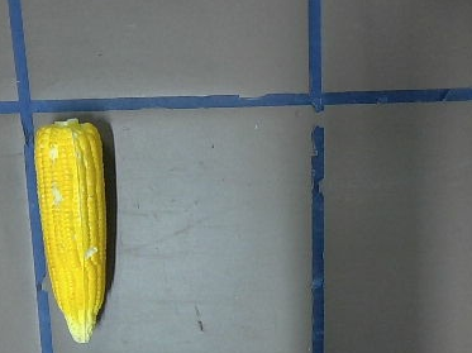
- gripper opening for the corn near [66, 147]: 48 millimeters
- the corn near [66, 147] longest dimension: 184 millimeters
